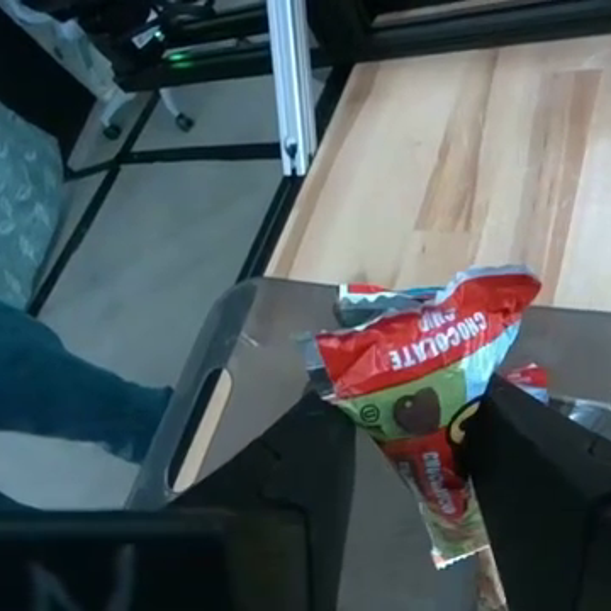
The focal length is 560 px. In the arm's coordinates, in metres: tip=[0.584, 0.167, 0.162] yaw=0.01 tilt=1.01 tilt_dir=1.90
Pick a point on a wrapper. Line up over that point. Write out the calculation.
Wrapper: pixel (411, 437)
Going straight down, the gripper lands at: (419, 396)
Gap right in the image ≈ 0.003 m
Gap up in the image ≈ -0.012 m
Image right, in the arm's axes = (cos(yaw), sin(yaw)) = (cos(0.01), sin(0.01)) = (1.000, 0.010)
Image up, in the arm's axes = (-sin(yaw), cos(yaw)) = (-0.010, 1.000)
Move = gap right · image right + gap up · image up = 0.003 · (1.000, 0.010) + (-0.012) · (-0.010, 1.000) = (0.003, -0.012) m
Target = tip + move = (0.584, 0.167) + (0.003, -0.012) = (0.587, 0.155) m
Distance to move = √(0.003² + (-0.012)²) = 0.012 m
Lined up already (within 0.02 m)? 0.012 < 0.02, so yes
